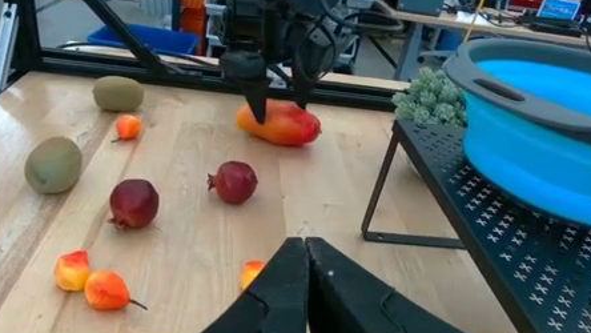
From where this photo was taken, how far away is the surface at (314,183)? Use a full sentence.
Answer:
The depth of the surface at (314,183) is 55.6 centimeters.
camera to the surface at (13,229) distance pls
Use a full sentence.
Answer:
The camera sees the surface at (13,229) at a depth of 38.5 centimeters.
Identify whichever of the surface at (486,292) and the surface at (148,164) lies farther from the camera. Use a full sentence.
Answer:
When the surface at (486,292) and the surface at (148,164) are compared by camera distance, the farther is the surface at (148,164).
